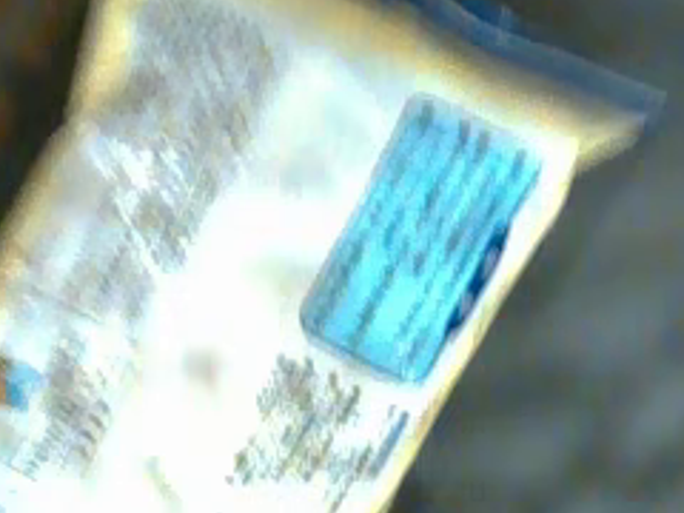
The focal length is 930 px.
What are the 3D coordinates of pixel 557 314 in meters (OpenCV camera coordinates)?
(0.055, 0.015, 0.253)

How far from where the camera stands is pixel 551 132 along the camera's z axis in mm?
226

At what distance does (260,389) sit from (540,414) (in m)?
0.08

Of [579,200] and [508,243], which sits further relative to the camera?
[579,200]

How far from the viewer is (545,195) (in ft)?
0.74

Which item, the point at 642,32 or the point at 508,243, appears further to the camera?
the point at 642,32

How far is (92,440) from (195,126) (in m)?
0.09

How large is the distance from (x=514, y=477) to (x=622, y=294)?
2.18 inches

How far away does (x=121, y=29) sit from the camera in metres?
0.24

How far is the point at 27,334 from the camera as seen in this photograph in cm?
24.0

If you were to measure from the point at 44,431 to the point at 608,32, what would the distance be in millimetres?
180

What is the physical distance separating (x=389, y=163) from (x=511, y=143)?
28 mm

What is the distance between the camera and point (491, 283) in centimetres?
22.6

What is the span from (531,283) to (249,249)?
0.08 m

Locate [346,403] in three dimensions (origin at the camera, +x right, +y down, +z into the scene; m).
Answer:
(0.000, 0.036, 0.230)

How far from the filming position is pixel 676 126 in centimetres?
25.0

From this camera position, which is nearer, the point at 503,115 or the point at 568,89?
the point at 503,115

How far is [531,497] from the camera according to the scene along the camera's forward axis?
0.26 metres

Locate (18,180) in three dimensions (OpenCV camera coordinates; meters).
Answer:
(-0.092, -0.022, 0.253)

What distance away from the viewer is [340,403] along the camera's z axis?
0.755 feet

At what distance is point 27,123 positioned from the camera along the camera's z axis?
0.26 m
